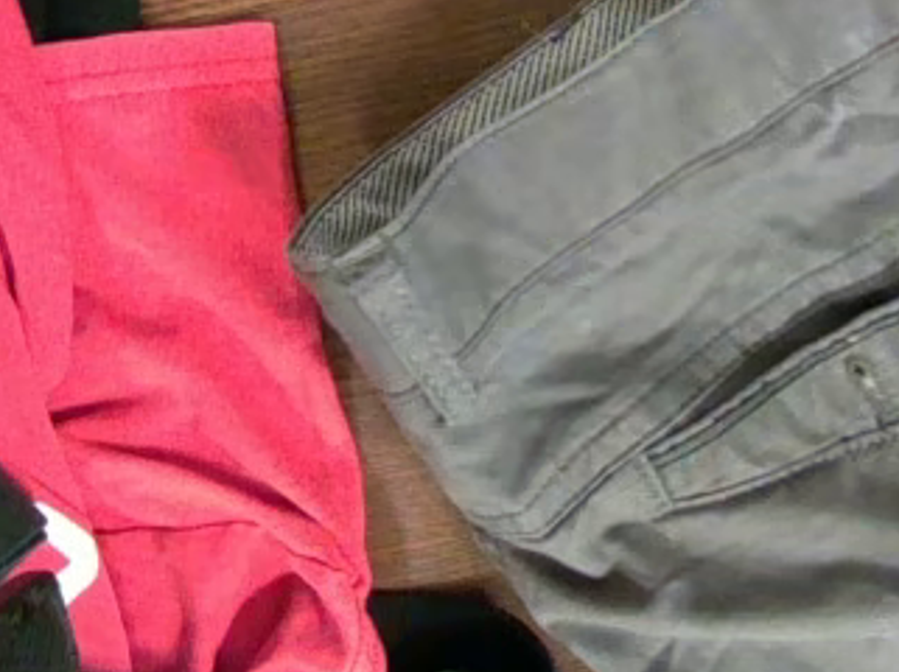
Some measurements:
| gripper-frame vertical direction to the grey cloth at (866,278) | down |
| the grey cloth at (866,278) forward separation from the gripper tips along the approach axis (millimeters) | 142 |
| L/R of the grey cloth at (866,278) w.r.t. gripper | right |
